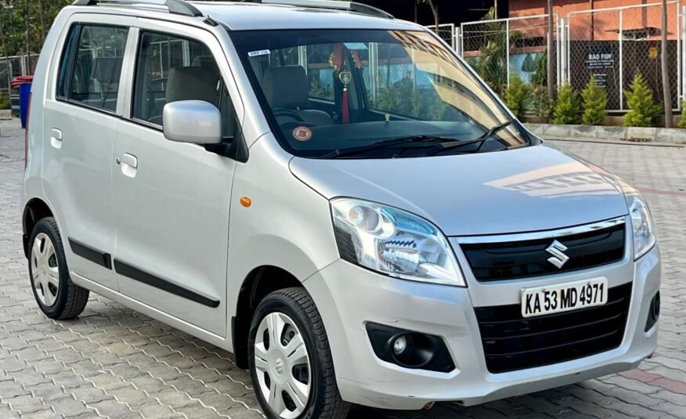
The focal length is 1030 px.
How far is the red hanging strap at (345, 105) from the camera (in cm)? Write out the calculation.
Opposite edges: (344, 87), (346, 122)
Actual span: about 17.0 cm
Span in pixels = sqrt((346 - 344)^2 + (122 - 87)^2) = 35 px
Distance from the camera = focal length * actual span / span in pixels = 1030 * 17.0 / 35 = 500.3 cm
